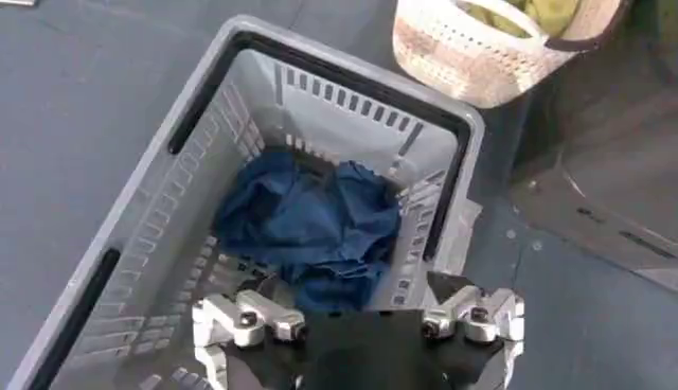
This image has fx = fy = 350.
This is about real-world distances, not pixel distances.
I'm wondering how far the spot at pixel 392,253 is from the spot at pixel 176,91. 18.4 inches
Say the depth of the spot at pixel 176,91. Roughly 24.2 inches from the viewpoint.
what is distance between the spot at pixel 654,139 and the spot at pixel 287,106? Approximately 16.1 inches.
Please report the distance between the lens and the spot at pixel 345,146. The spot at pixel 345,146 sits about 19.7 inches away.
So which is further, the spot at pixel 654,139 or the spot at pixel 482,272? It would be the spot at pixel 482,272.
